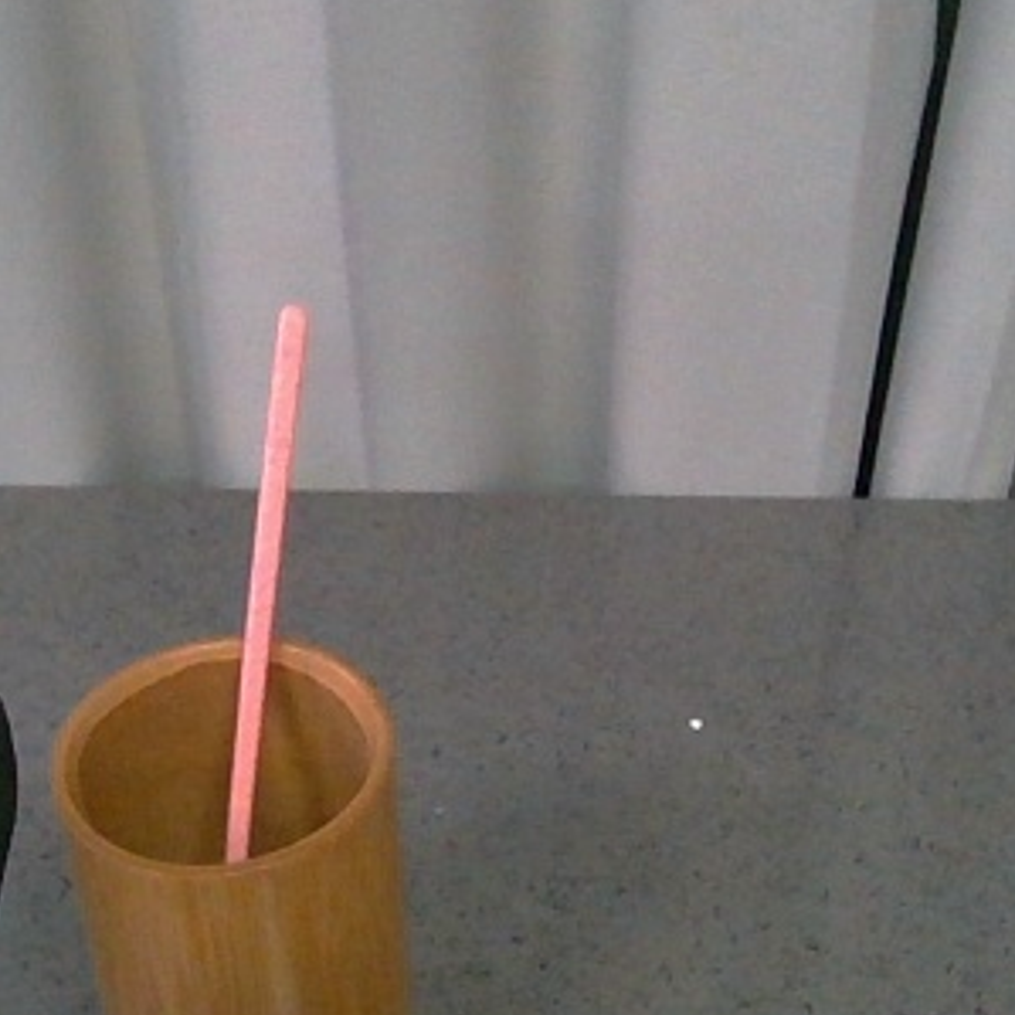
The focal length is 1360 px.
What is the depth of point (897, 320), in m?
0.639
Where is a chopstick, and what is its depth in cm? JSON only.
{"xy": [256, 592], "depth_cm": 34.5}
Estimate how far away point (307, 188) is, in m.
0.580
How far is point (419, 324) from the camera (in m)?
0.620
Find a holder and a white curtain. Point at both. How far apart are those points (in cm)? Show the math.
Holder: at (235, 996), depth ≈ 30.2 cm
White curtain: at (534, 11), depth ≈ 56.7 cm
Gap in the image plane ≈ 31.6 cm
Depth gap = 56.7 - 30.2 = 26.5 cm
Total distance = √(gap in the image plane² + depth gap²) = √(31.6² + 26.5²) = 41.2 cm
